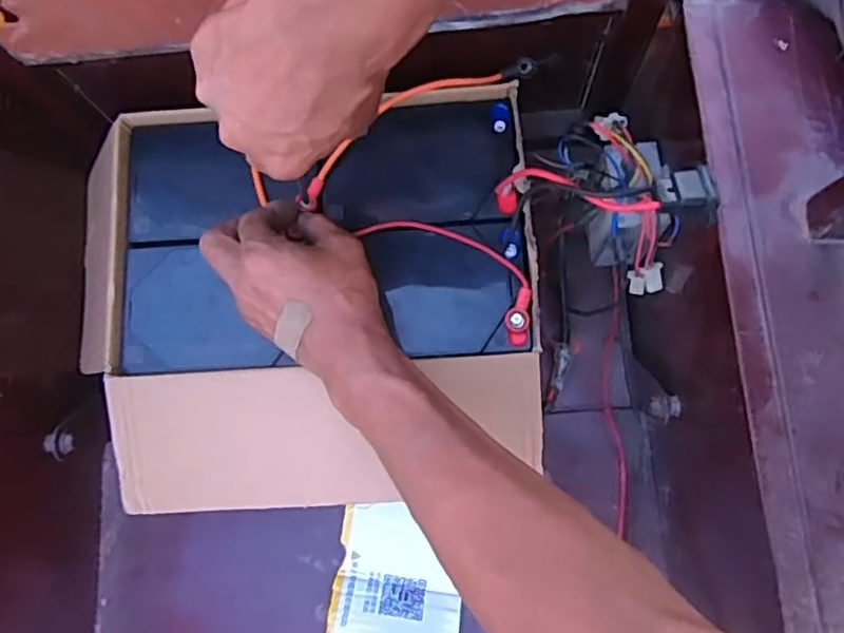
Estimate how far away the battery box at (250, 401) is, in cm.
53.5
